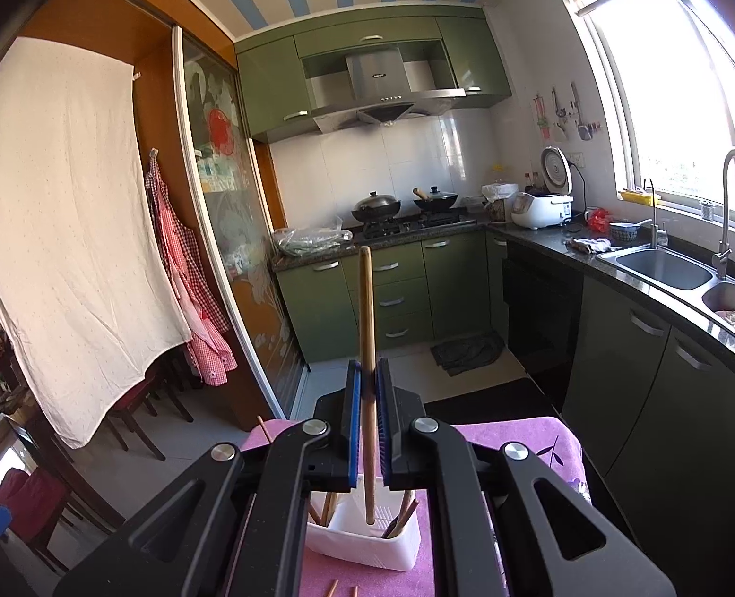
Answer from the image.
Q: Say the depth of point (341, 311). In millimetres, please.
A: 1784 millimetres.
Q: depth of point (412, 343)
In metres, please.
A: 1.892 metres.
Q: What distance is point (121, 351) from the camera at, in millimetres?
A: 748 millimetres.
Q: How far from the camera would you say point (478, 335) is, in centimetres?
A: 188.5 centimetres.
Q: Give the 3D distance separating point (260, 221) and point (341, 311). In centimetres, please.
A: 75.3 centimetres.
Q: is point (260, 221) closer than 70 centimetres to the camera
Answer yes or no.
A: No.
